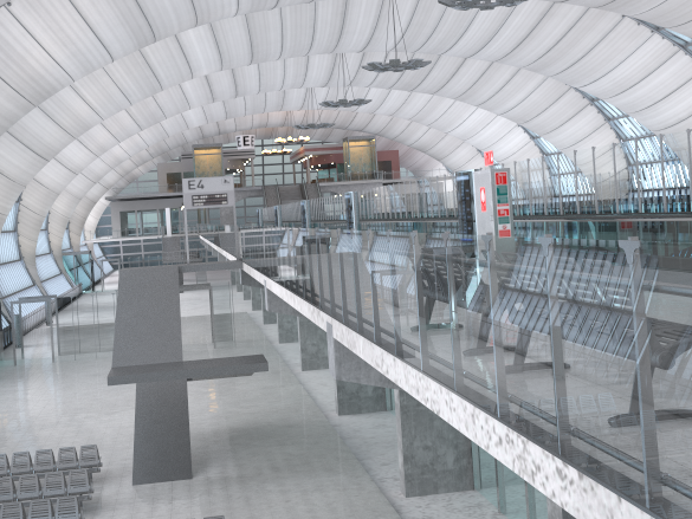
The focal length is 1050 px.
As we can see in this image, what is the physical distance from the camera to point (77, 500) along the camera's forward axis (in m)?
21.7

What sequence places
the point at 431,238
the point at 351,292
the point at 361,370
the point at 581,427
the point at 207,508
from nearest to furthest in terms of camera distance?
1. the point at 581,427
2. the point at 431,238
3. the point at 351,292
4. the point at 361,370
5. the point at 207,508

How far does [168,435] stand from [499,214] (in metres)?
13.7

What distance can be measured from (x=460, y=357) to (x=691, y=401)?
3138 millimetres

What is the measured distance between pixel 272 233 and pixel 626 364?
634 inches

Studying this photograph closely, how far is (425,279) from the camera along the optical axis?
7606 millimetres

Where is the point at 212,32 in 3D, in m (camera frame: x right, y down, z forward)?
(-7.84, -13.32, 61.04)

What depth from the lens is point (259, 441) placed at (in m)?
29.7

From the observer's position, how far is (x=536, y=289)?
5202mm

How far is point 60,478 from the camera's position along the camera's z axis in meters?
24.0

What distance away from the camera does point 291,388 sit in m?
38.4

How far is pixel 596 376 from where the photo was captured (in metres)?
4.51

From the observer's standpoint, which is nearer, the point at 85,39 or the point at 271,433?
the point at 271,433

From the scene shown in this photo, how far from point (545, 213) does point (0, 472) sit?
14472mm

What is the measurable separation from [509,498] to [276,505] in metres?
5.19

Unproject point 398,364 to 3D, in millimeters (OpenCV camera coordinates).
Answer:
(441, 884, 8914)

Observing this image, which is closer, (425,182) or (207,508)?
(207,508)

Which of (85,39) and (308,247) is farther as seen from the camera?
(85,39)

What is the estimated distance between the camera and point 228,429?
31.7 metres

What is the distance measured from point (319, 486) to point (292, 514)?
85.9 inches

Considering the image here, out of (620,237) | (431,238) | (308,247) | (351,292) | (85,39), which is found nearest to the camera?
(431,238)

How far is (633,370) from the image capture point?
4.13 meters

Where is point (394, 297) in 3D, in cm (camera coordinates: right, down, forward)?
(41, 31, 878)
